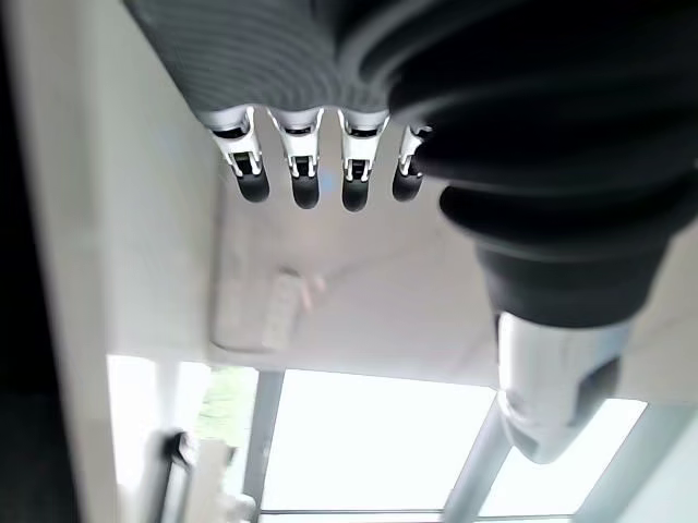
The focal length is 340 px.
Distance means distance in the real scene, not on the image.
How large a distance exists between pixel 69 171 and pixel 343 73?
0.839 feet

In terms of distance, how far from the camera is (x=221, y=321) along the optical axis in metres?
0.905

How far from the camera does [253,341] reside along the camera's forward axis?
94.7 cm

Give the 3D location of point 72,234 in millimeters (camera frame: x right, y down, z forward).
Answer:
(-208, -35, 251)

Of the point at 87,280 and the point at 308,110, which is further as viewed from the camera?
the point at 87,280

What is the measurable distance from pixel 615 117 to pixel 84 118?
295mm

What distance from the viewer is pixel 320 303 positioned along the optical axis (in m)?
0.941

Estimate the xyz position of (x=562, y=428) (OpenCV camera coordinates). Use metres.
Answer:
(0.065, 0.046, 0.108)

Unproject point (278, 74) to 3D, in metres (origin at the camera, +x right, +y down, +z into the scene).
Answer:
(-0.017, -0.046, 0.076)

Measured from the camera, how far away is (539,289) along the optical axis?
2.97 inches

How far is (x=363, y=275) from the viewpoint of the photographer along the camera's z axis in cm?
93.2

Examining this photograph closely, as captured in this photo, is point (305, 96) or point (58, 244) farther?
point (58, 244)

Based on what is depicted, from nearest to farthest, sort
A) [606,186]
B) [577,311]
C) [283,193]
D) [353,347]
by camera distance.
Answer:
[606,186]
[577,311]
[283,193]
[353,347]

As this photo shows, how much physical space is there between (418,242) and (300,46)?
0.869m

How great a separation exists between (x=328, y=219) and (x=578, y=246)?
81.7cm

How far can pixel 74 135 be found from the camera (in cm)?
22.9

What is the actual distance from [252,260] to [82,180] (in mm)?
621

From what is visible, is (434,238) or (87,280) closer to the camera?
(87,280)

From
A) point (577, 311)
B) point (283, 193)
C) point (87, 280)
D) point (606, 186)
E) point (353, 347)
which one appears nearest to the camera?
point (606, 186)

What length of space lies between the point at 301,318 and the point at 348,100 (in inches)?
34.89

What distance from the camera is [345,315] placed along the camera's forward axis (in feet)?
3.181

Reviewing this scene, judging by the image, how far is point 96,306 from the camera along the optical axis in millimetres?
279

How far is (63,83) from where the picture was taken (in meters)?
0.216
